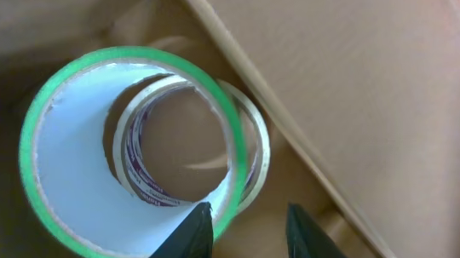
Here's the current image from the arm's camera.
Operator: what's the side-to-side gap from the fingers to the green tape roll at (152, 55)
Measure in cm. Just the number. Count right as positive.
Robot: -3.8
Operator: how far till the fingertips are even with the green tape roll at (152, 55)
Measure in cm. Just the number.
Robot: 3.5
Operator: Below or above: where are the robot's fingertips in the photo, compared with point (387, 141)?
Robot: below
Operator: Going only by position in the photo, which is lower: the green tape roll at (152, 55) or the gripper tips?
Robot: the gripper tips
